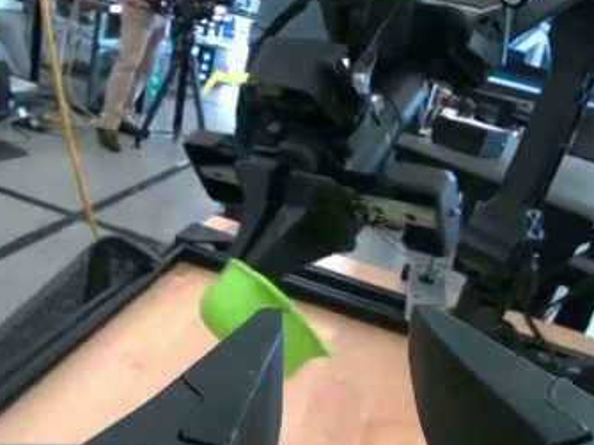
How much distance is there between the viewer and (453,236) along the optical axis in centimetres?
31.7

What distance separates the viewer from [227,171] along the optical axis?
0.38m

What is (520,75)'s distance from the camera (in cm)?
113.4

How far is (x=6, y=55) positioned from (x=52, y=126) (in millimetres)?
643

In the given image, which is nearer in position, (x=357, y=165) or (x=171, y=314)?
(x=357, y=165)

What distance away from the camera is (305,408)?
1.632 ft

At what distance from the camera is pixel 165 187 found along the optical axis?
346.2 cm

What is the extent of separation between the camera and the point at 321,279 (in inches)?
28.51

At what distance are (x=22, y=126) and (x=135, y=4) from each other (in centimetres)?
110.5

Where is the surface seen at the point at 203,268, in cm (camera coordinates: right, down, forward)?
(-11.4, 5.6, 69.5)

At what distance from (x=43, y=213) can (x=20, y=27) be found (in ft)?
6.02

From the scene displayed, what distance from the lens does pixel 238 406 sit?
2.65 inches

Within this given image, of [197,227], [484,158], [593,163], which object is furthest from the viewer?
[593,163]

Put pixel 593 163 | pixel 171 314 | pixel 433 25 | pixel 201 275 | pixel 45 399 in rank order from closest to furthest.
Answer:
1. pixel 433 25
2. pixel 45 399
3. pixel 171 314
4. pixel 201 275
5. pixel 593 163

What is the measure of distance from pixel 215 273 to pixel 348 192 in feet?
1.31

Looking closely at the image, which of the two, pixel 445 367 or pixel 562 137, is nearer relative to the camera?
pixel 445 367

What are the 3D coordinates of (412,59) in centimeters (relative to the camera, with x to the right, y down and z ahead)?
(7.7, -10.9, 38.7)

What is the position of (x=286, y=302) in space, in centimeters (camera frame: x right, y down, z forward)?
(-0.5, 3.7, 26.7)

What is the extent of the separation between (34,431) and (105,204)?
8.910 ft

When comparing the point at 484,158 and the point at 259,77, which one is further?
the point at 484,158

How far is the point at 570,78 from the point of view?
0.57 meters

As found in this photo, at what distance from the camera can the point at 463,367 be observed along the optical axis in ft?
0.26

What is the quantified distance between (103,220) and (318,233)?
8.734 feet
